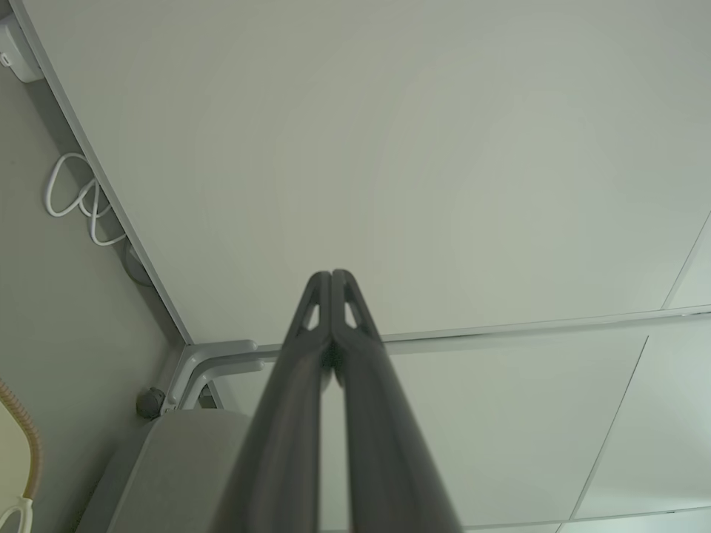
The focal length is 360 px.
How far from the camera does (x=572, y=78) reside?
0.585 metres

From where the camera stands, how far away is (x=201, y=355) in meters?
0.935

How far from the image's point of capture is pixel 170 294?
834 mm

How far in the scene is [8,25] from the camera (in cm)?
51.0

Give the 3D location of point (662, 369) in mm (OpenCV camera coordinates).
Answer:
(818, 276, 972)

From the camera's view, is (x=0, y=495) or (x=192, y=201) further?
(x=192, y=201)

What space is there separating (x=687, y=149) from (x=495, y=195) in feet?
1.152

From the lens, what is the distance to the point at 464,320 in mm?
904

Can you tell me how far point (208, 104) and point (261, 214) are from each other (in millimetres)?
220

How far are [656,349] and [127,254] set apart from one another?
1.318 m

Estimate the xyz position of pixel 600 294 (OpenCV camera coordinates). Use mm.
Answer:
(573, 65, 859)

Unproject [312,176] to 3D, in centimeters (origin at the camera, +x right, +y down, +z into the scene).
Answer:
(-7.9, -16.9, 67.2)

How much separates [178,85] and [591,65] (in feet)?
2.207

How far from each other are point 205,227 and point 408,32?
0.513m

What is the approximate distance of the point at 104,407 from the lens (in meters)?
0.705

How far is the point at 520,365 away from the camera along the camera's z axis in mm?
985

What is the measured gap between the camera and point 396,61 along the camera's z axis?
563 millimetres

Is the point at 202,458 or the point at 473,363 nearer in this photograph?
the point at 202,458

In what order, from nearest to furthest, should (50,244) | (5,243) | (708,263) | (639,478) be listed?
(5,243)
(50,244)
(708,263)
(639,478)

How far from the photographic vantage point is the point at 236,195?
689 millimetres

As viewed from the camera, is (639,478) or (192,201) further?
(639,478)

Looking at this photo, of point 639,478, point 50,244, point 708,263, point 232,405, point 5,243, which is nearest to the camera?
point 5,243

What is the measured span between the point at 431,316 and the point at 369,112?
1.656 feet
